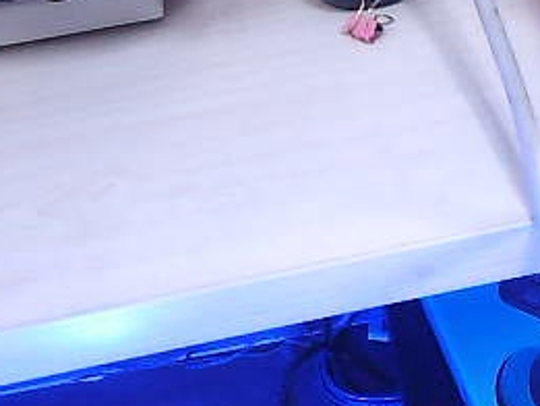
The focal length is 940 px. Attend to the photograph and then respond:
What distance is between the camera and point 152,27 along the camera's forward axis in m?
0.424

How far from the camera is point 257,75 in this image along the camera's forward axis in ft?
1.255

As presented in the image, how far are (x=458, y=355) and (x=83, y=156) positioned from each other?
1.050ft

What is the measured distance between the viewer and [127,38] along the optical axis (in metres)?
0.419

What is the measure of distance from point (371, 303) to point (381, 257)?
18 mm

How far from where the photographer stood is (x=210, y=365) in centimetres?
121.4

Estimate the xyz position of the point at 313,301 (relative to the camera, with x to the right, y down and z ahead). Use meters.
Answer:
(0.014, 0.032, 0.310)

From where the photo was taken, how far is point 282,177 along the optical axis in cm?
33.5

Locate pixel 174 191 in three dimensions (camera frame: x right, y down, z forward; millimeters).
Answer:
(-33, -4, 340)

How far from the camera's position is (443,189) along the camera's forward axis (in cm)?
31.6

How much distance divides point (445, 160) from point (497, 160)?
1.8cm

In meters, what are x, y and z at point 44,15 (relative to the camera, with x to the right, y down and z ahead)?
(-0.094, -0.079, 0.405)

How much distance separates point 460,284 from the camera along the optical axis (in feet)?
1.017

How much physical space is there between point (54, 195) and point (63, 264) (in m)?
0.036

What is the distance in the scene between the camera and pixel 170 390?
1.199 meters

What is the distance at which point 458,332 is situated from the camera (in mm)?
609

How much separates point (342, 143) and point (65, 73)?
5.29 inches
